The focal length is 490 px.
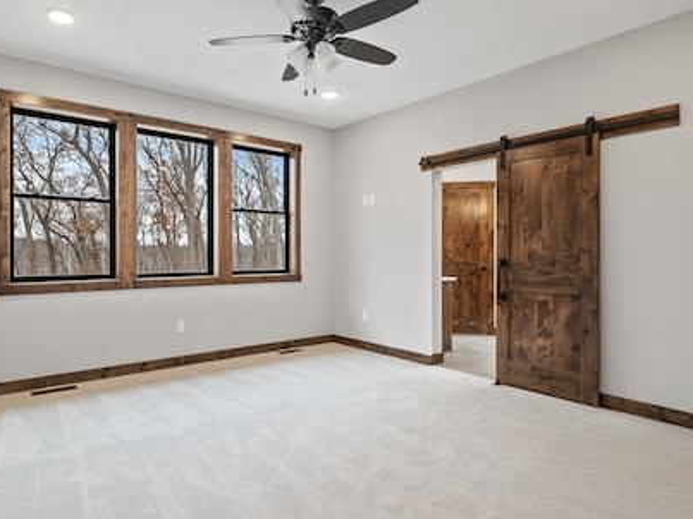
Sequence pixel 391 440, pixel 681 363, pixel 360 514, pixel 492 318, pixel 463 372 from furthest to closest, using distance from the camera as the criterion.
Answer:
pixel 492 318, pixel 463 372, pixel 681 363, pixel 391 440, pixel 360 514

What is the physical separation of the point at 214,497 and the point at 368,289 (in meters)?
3.73

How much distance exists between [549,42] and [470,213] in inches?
156

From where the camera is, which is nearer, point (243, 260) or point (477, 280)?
point (243, 260)

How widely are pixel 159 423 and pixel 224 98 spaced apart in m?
3.27

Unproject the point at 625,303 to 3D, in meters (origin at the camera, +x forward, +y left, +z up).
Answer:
(3.92, -2.01, -0.32)

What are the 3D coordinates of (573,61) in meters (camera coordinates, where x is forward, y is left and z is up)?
(4.14, -1.75, 1.57)

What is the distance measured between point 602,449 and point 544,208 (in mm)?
1942

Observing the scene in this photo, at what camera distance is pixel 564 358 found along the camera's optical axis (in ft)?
13.7

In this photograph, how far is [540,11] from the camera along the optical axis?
135 inches

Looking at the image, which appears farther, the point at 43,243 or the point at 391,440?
the point at 43,243

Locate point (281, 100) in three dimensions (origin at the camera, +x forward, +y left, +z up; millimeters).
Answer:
(5021, 708, 1658)

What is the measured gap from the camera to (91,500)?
2145 mm

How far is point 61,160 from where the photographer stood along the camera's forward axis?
4040mm

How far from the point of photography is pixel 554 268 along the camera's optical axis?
425cm

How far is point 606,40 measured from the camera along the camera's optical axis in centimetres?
396

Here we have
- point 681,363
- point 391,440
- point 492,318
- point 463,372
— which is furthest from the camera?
point 492,318

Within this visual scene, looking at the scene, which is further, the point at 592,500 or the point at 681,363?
the point at 681,363

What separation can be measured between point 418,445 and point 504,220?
2338 millimetres

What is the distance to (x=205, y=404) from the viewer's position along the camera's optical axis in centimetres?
357

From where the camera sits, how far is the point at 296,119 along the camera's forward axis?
5.77 m

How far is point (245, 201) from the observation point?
549 centimetres

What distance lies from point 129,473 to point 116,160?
296 centimetres
